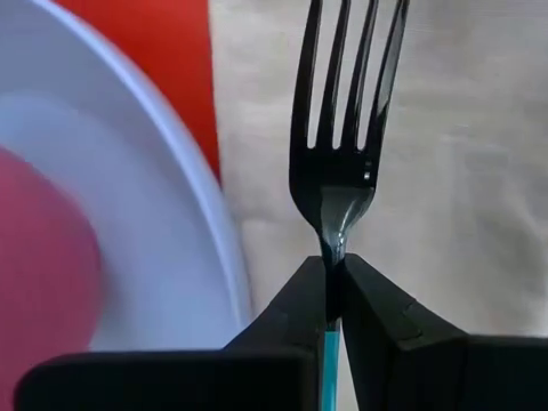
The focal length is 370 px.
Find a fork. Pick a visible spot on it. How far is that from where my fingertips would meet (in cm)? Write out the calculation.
Where the fingertips would meet: pixel (329, 270), depth ~ 10.9 cm
Fork: pixel (335, 172), depth ~ 10.2 cm
Ahead = object depth - fingertip depth = 10.2 - 10.9 = -0.7 cm
Right of the fingertips ~ 0.1 cm
Down from the fingertips ~ -2.8 cm
Distance = sqrt(ahead**2 + right**2 + down**2) = sqrt((-0.7)**2 + 0.1**2 + (-2.8)**2) = 2.9 cm
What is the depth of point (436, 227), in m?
0.117
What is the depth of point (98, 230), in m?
0.185
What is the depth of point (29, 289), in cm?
12.7
